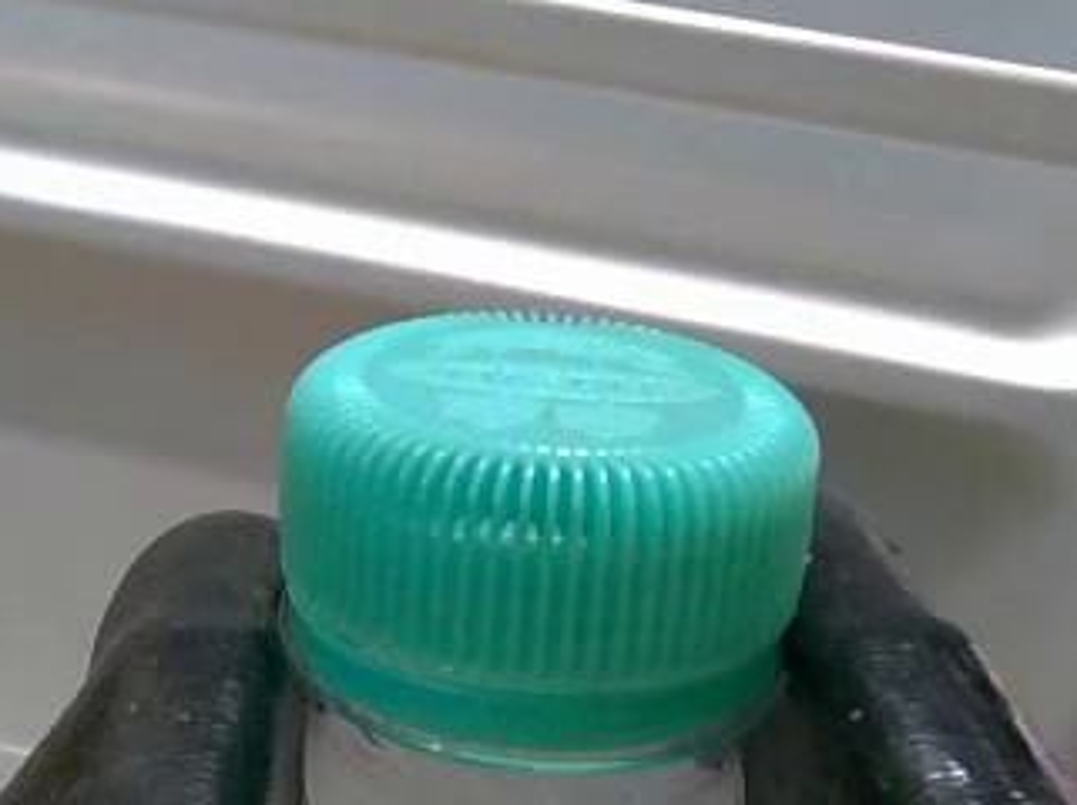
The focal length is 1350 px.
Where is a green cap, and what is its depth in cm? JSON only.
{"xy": [545, 518], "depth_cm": 6.7}
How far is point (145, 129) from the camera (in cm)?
32.5
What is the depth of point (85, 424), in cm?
36.1
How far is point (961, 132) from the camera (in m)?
0.228
